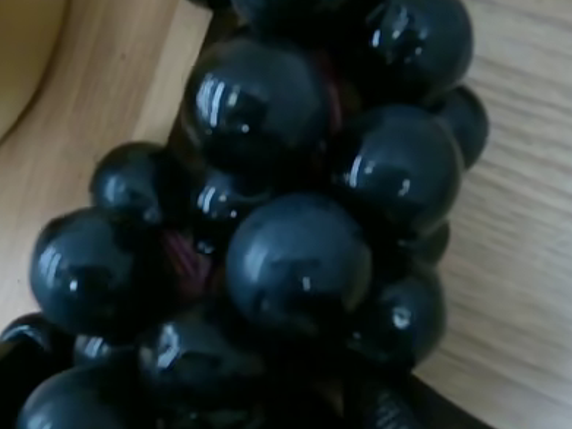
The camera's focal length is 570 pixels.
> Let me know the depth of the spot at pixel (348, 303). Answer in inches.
3.1
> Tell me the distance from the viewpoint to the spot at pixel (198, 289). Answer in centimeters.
9.5
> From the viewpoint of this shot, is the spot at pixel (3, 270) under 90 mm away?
no
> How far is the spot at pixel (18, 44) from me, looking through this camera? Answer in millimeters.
125
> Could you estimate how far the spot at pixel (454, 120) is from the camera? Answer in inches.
3.9
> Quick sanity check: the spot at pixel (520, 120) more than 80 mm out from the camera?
yes
